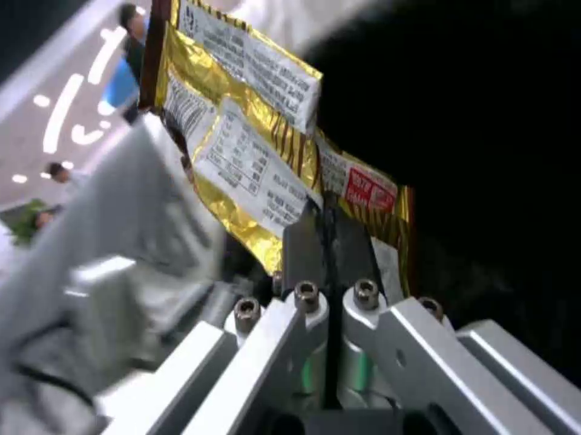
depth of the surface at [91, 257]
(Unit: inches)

17.7 in

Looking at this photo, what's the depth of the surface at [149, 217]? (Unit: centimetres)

46.7 cm

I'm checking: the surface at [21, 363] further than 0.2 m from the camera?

Yes

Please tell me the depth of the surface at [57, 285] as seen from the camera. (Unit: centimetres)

44.1 cm

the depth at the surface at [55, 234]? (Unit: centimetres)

45.2 cm

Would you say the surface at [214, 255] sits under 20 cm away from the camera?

No

